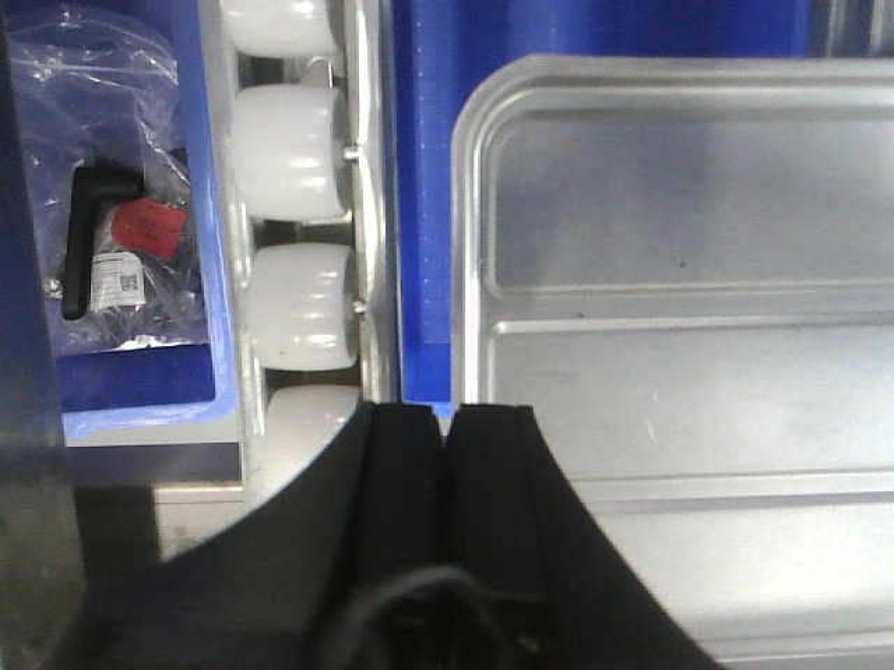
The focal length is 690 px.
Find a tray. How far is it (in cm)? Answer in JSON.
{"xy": [672, 351], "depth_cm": 17.6}
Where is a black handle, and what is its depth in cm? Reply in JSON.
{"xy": [83, 231], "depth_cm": 61.8}
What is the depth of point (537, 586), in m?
0.070
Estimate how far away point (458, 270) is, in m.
0.165
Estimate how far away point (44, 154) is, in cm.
60.3
